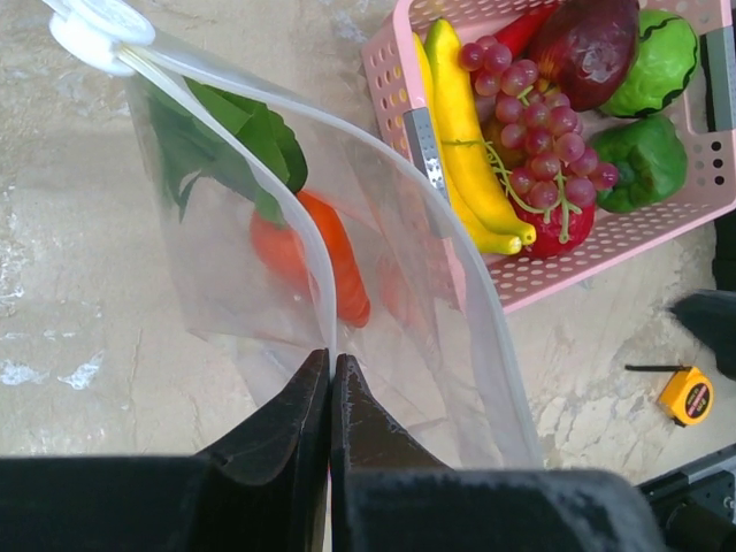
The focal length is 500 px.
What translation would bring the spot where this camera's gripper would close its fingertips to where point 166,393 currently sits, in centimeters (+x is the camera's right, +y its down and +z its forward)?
(-12.9, 5.6, 18.9)

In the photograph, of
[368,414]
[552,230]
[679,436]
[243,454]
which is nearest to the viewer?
[243,454]

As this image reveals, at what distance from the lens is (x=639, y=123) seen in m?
0.410

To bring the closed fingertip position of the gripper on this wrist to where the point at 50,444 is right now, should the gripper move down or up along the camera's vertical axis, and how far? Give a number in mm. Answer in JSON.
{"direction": "down", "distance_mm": 83}

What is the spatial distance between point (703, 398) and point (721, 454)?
0.419 ft

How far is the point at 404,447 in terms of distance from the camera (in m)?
0.079

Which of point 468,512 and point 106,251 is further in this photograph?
point 106,251

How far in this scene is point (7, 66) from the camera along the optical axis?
0.918 ft

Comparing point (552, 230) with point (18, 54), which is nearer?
point (18, 54)

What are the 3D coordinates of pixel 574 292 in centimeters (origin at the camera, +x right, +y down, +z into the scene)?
(19.7, 1.6, 47.6)

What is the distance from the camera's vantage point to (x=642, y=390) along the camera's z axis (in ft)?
1.751

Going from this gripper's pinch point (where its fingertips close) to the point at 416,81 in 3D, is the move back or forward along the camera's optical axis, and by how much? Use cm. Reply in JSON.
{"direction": "forward", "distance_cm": 14.4}

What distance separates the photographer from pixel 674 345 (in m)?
0.546

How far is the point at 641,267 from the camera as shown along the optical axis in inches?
20.06

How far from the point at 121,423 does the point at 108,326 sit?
6.8cm

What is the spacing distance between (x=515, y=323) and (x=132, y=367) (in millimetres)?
316

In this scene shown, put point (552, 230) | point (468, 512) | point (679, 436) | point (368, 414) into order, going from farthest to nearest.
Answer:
point (679, 436)
point (552, 230)
point (368, 414)
point (468, 512)

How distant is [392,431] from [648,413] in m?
0.560

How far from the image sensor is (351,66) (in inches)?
14.22

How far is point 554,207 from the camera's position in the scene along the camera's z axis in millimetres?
359

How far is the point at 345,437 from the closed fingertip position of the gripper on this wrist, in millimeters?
65

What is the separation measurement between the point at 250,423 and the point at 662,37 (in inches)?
17.12

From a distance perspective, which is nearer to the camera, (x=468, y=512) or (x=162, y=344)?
(x=468, y=512)

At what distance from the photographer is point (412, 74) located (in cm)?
29.0

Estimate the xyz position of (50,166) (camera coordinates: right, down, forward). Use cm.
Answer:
(-19.2, -6.6, 29.4)

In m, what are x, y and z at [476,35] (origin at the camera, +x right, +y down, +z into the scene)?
(0.086, -0.190, 0.392)

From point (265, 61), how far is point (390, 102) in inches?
3.59
